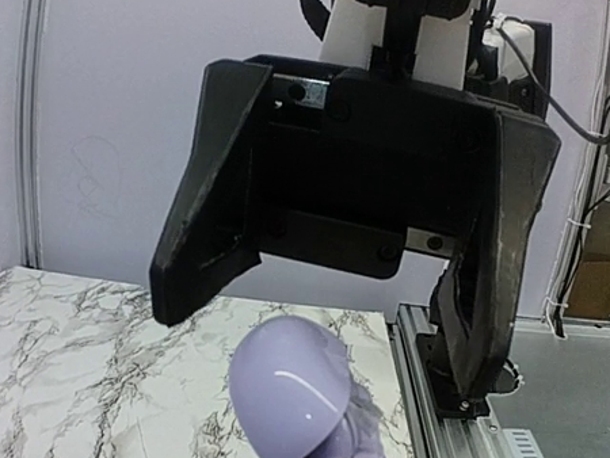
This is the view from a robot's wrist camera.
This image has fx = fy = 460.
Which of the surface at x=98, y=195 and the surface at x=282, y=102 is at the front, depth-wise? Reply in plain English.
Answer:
The surface at x=282, y=102, by the look of it.
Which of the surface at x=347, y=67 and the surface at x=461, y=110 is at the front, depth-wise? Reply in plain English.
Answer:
The surface at x=461, y=110, by the look of it.
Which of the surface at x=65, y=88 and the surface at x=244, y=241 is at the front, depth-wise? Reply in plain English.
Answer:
The surface at x=244, y=241, by the look of it.
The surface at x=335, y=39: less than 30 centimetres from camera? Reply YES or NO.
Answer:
YES
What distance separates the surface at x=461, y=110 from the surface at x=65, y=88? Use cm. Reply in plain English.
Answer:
It's about 81 centimetres.
